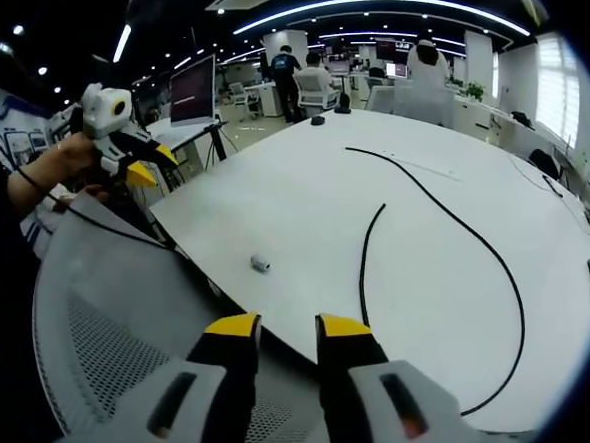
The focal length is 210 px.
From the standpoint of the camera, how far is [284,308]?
11.08 inches

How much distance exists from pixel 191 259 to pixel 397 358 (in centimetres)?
38.6

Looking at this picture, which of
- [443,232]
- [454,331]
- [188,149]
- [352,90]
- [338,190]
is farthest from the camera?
[352,90]

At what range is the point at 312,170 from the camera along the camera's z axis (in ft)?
1.866

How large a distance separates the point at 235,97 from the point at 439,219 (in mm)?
5383

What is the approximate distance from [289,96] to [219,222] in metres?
3.778

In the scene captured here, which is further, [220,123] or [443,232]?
[220,123]

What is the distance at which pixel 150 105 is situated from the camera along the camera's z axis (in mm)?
4009

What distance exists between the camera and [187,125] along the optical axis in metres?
0.700

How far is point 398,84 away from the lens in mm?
1084

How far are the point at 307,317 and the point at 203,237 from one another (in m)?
0.276

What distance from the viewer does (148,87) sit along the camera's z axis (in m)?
3.881

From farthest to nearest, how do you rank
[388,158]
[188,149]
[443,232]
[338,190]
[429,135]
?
1. [188,149]
2. [429,135]
3. [388,158]
4. [338,190]
5. [443,232]

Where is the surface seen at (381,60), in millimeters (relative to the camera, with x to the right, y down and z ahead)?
(1344, -2483, 2349)

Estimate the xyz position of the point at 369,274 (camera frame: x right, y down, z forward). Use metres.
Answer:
(0.115, 0.082, 0.305)

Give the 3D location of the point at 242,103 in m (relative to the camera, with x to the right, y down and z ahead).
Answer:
(-1.282, -2.917, 4.520)

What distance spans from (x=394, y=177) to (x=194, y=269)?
520 mm

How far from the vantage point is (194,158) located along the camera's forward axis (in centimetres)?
230.1

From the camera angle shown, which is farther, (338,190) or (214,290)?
(338,190)

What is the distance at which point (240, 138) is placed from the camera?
11.367 ft

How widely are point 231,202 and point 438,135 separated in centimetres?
90.8

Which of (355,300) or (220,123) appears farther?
(220,123)

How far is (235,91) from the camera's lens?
436.8 centimetres
